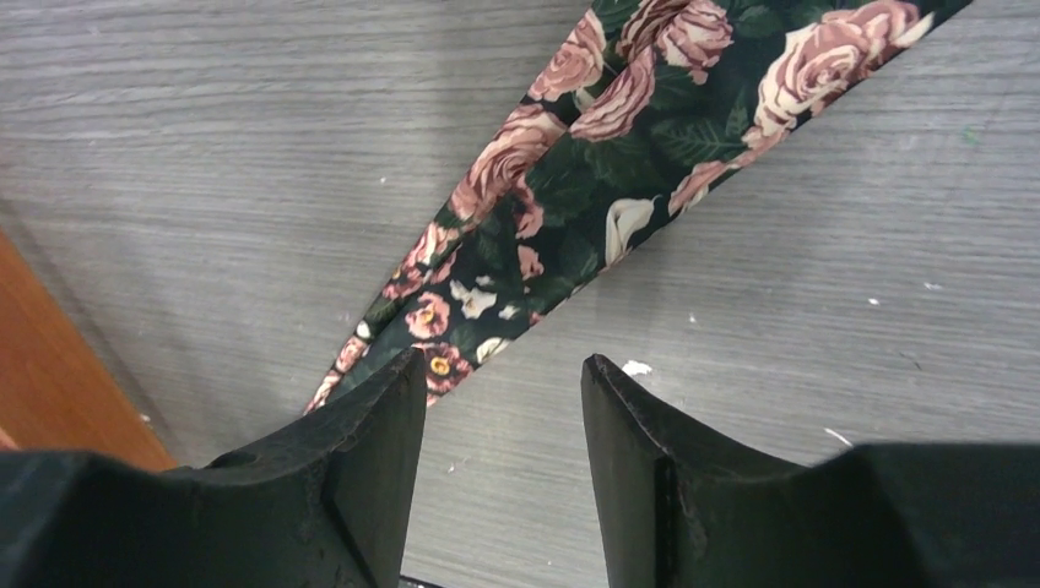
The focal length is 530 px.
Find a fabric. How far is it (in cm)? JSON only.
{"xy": [681, 82], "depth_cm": 10.9}
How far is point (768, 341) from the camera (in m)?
0.150
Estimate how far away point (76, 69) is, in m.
0.166
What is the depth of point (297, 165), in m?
0.163
